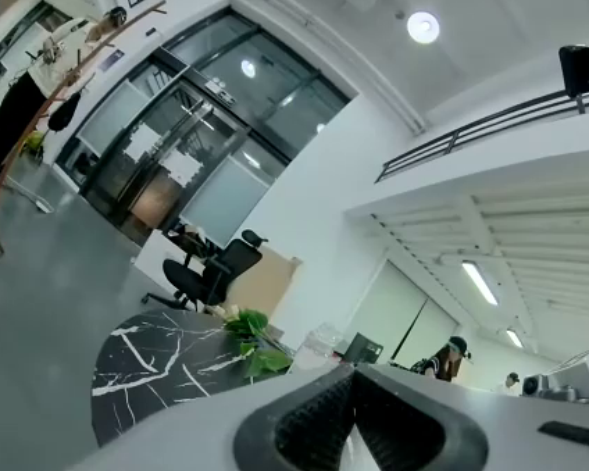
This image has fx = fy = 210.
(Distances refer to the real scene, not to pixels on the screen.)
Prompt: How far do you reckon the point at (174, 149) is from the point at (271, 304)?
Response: approx 2.90m

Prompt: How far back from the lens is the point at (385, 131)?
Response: Estimated at 3.73m.

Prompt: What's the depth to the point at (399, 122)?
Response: Estimated at 3.81m.

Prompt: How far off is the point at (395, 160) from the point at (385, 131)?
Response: About 0.80m.

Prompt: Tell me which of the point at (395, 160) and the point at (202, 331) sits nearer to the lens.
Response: The point at (202, 331), it seems.

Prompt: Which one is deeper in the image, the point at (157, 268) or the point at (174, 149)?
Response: The point at (174, 149) is further away.

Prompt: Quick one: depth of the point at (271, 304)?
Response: It's roughly 3.04m from the lens.

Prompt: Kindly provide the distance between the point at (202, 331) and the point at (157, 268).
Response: It's about 2.41m.

